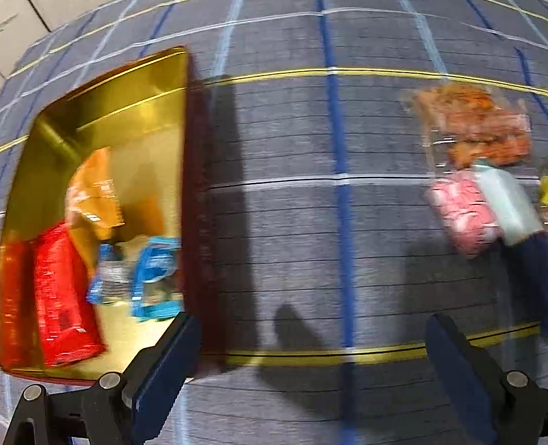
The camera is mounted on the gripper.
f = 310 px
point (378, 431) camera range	13.5 cm.
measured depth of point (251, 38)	27.8 cm.
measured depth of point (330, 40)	26.0 cm.
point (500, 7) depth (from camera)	27.4 cm.
